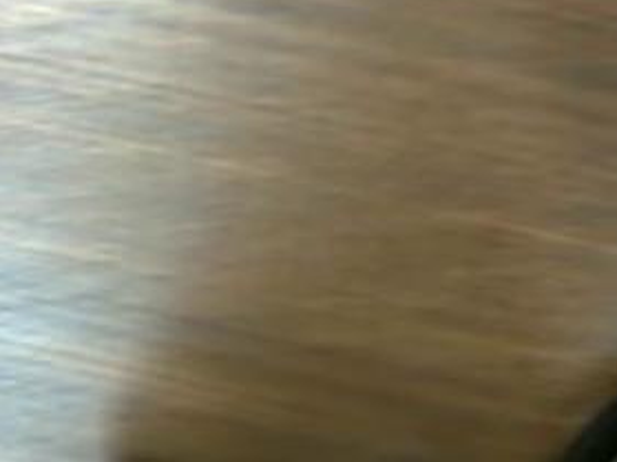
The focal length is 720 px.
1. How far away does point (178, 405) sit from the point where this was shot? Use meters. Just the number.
0.098
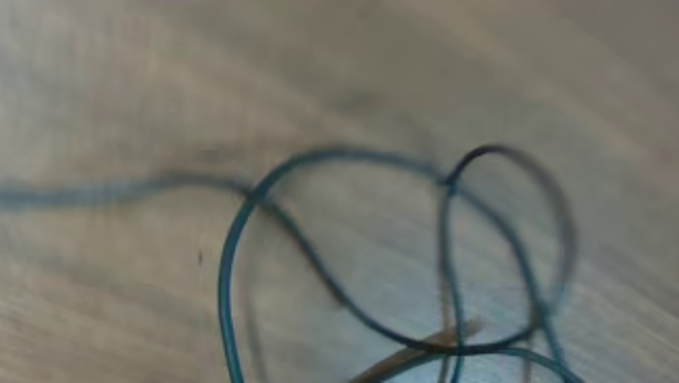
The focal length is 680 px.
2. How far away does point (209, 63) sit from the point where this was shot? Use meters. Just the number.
0.258
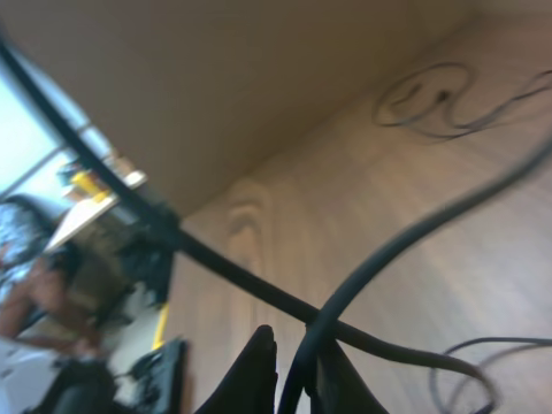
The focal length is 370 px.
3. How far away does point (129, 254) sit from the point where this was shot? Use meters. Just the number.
2.339
